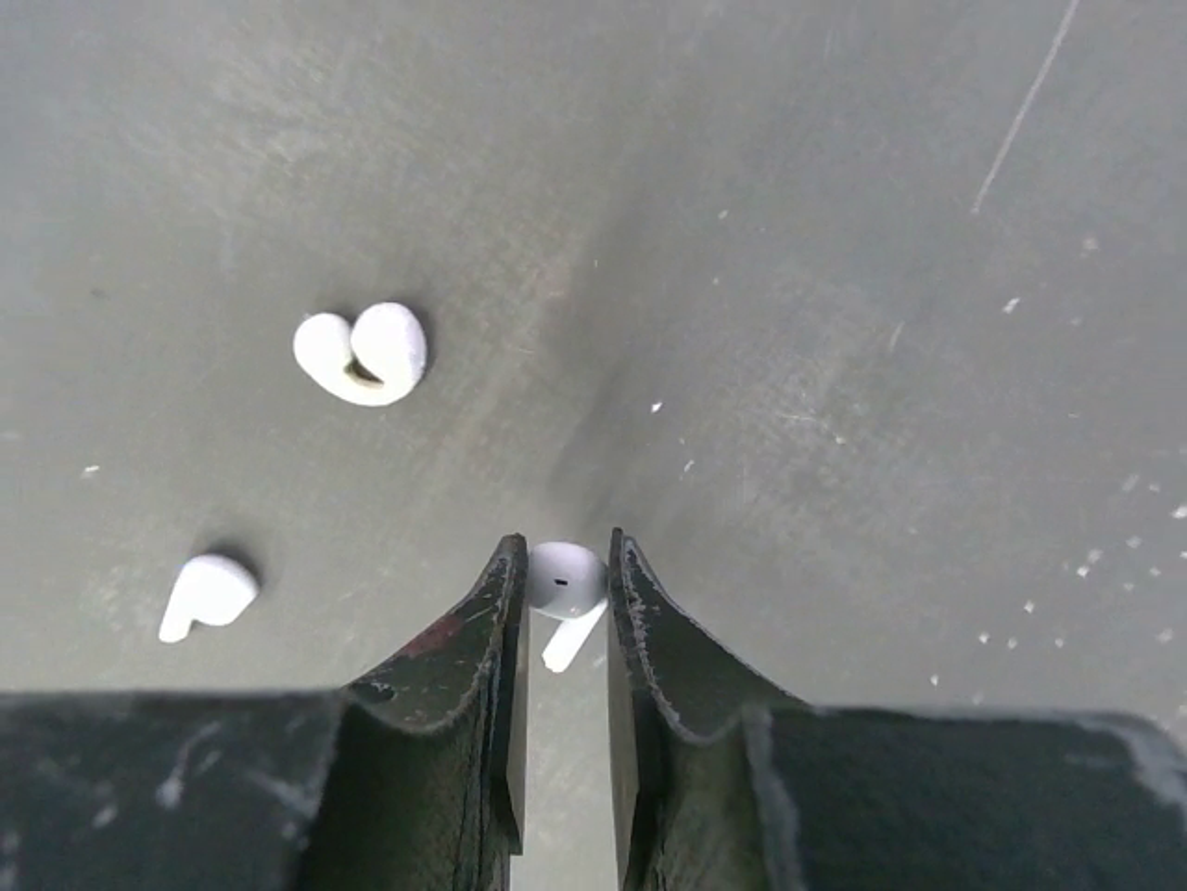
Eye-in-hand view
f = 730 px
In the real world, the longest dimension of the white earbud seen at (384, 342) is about three centimetres.
